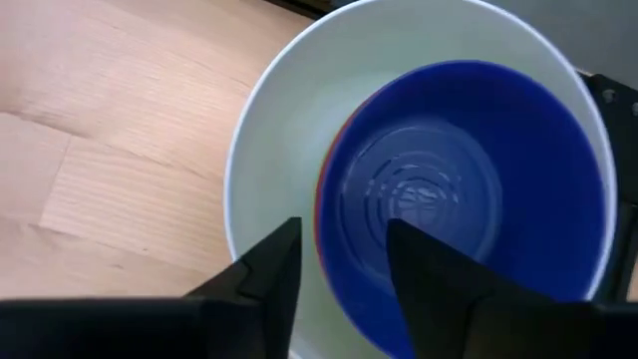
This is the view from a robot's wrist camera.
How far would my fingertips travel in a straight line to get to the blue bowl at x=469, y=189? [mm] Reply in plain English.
The gap from the gripper tips to the blue bowl at x=469, y=189 is around 80 mm.
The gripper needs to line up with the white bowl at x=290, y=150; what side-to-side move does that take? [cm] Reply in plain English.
The horizontal offset in the image from the tool tip to the white bowl at x=290, y=150 is 2.3 cm left.
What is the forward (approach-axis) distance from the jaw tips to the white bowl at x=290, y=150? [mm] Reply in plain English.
In the gripper's forward direction, the gap from the tips to the white bowl at x=290, y=150 measures 46 mm.
